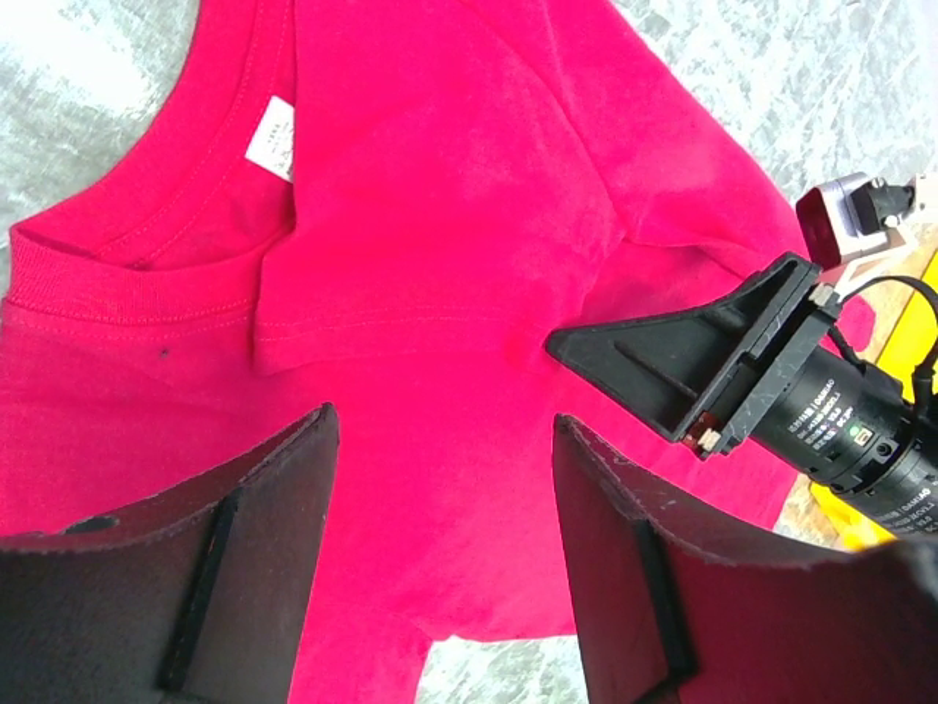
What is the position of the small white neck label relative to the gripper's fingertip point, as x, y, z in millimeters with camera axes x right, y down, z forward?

[-66, -96, 61]

